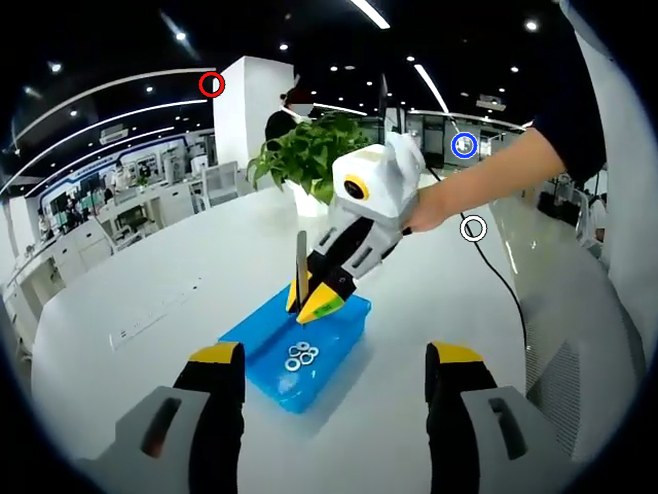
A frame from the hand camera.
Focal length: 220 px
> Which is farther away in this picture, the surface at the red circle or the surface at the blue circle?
the surface at the blue circle
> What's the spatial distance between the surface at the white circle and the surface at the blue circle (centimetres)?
553.8 cm
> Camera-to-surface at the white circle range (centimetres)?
58.7 cm
